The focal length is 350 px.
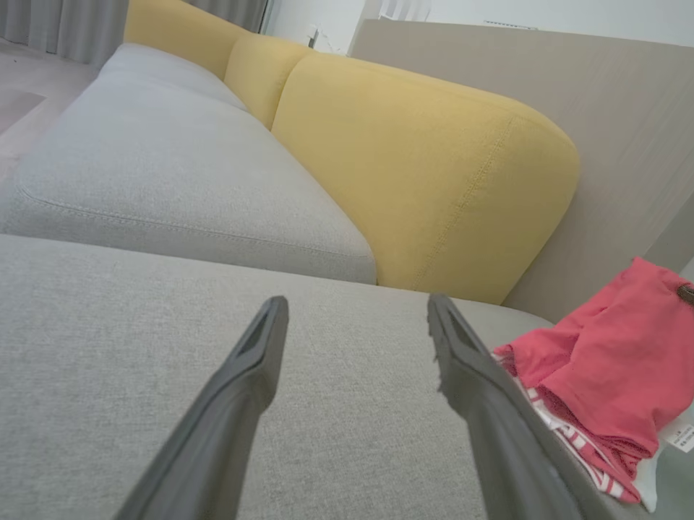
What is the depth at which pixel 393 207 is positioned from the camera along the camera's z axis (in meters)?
0.714

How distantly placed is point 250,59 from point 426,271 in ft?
5.761

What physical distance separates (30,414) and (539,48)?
1.100 meters

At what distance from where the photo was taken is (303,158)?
1.126 metres

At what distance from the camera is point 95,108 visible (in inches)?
27.28

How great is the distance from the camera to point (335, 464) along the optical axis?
0.629ft

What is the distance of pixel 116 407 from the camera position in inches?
6.89

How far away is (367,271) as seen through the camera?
65.3 centimetres

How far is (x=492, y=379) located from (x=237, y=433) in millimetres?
52

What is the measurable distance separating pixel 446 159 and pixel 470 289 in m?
0.265

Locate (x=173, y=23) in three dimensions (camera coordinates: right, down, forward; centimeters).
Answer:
(-108.0, -148.2, 223.9)

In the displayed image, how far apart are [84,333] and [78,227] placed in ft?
0.876

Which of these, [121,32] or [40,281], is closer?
[40,281]

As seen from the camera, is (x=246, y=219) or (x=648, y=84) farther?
(x=648, y=84)

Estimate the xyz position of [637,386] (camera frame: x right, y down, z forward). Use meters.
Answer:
(0.257, 0.112, 0.294)

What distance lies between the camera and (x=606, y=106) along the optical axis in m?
0.705

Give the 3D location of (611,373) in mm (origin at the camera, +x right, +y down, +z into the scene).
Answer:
(237, 102, 300)

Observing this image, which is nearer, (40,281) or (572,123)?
(40,281)

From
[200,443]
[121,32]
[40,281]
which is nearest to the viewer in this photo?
[200,443]

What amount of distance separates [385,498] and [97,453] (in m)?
0.143

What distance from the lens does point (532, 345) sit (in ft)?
1.090

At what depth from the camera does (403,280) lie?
681 millimetres

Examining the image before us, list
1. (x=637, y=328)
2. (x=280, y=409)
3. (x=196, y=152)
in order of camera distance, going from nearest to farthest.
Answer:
(x=280, y=409) < (x=637, y=328) < (x=196, y=152)
